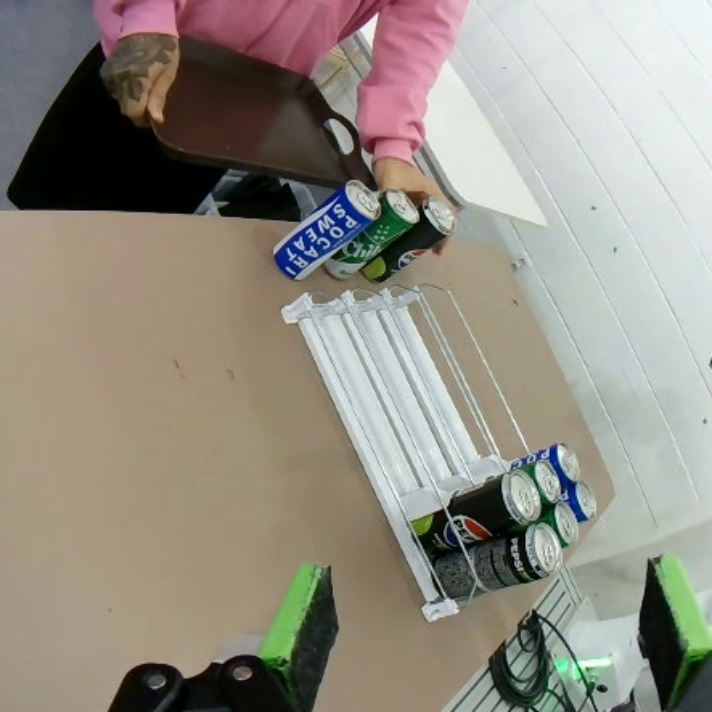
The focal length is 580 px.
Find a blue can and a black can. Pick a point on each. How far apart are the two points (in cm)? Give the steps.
Blue can: at (351, 208), depth: about 59.9 cm
Black can: at (484, 513), depth: about 56.0 cm
Difference in the image plane: about 34.3 cm
Depth difference = 59.9 - 56.0 = 3.9 cm
Total distance = sqrt(difference in the image plane^2 + depth difference^2) = sqrt(34.3^2 + 3.9^2) = 34.5 cm
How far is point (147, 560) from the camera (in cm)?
40.5
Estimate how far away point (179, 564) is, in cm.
42.4
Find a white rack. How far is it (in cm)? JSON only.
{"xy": [420, 450], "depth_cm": 70.1}
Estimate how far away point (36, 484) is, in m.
0.361
